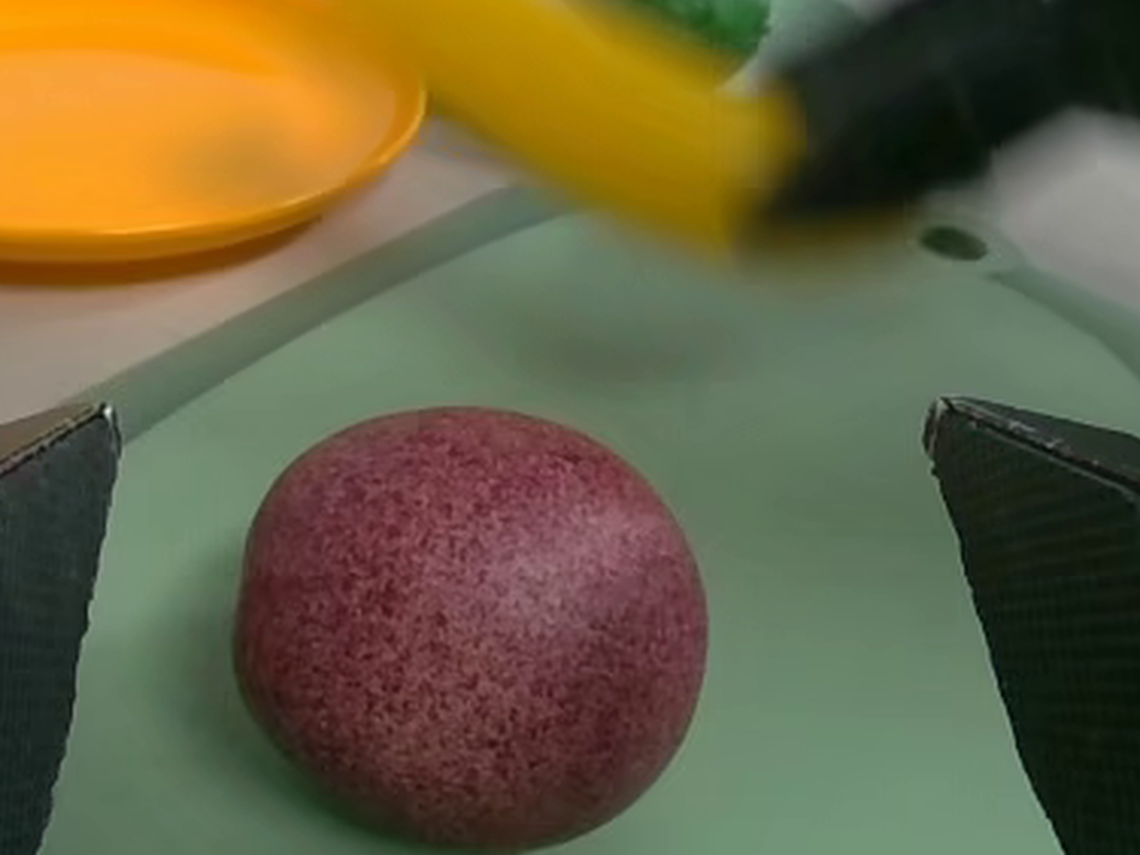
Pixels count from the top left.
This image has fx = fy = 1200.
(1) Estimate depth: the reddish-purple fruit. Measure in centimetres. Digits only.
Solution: 14.2
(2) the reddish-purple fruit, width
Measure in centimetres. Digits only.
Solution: 6.2
